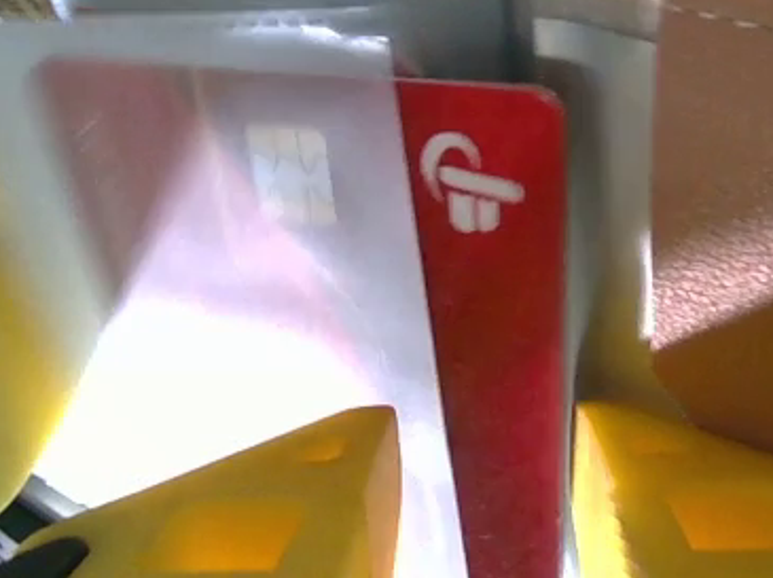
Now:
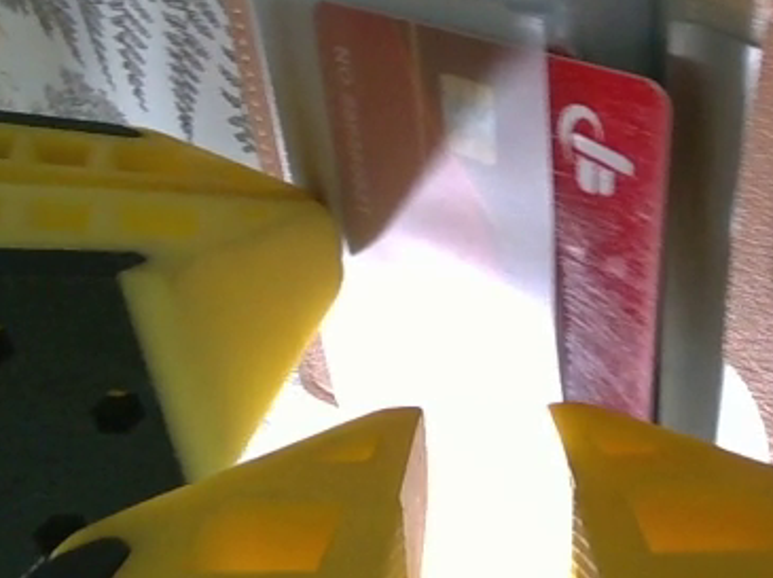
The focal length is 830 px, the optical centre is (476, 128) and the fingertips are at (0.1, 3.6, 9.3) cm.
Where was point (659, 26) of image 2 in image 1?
[518, 26]
